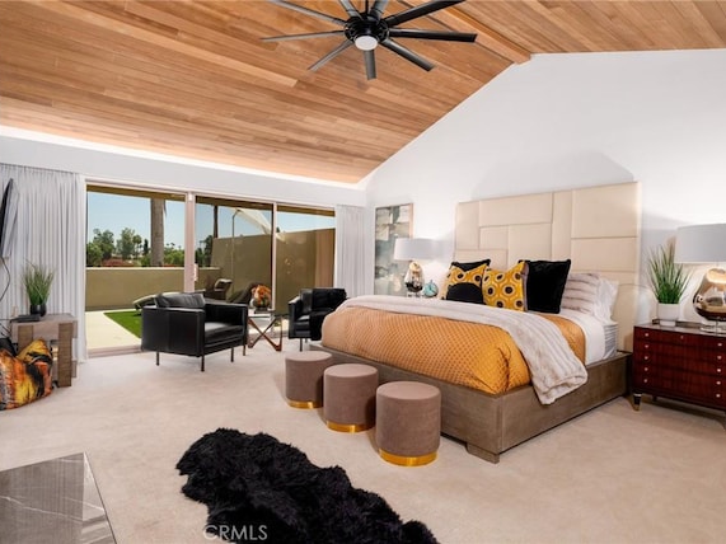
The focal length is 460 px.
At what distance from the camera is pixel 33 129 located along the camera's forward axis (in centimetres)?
482

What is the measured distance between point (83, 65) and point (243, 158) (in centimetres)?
223

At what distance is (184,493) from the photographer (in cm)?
225

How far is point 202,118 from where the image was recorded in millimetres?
5013

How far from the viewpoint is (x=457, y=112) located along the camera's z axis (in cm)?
582

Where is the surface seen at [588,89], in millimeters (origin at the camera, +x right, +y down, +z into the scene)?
(2209, -1788, 4403)

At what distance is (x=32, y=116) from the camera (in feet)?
15.0

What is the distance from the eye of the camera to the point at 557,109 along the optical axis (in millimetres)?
4690

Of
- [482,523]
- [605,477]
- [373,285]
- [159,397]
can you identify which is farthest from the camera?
[373,285]

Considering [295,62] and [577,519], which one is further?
[295,62]

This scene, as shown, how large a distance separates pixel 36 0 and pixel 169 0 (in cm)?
88

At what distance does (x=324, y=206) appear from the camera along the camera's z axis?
7.00 m

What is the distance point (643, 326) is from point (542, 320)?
1099 mm

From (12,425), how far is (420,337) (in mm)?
2821

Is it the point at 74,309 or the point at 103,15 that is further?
the point at 74,309

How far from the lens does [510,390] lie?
2.70 metres

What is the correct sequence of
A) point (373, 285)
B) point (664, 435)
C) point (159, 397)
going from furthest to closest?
point (373, 285) > point (159, 397) > point (664, 435)

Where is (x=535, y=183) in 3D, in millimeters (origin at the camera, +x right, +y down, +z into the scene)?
(1883, -960, 4902)

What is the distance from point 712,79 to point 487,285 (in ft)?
8.00

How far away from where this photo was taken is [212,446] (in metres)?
2.73

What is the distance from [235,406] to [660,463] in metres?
2.88

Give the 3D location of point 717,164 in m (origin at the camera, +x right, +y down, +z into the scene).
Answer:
(2.83, -0.86, 3.55)
